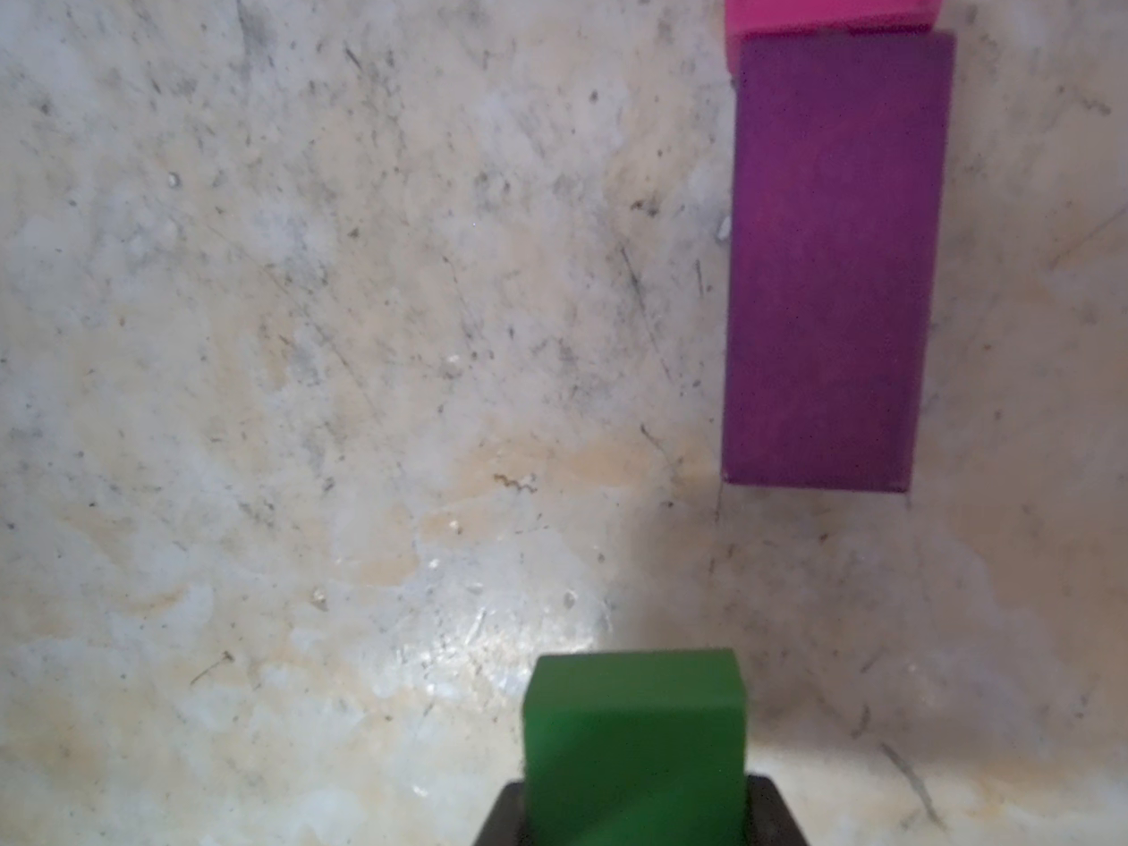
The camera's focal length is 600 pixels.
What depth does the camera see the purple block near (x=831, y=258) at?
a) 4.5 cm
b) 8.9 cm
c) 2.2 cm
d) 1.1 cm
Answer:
b
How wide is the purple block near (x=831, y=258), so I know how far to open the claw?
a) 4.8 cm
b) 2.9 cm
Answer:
b
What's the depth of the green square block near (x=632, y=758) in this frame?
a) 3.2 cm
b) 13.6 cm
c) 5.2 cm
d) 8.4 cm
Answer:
d
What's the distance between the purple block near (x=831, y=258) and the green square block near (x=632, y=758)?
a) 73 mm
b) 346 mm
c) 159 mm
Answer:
a
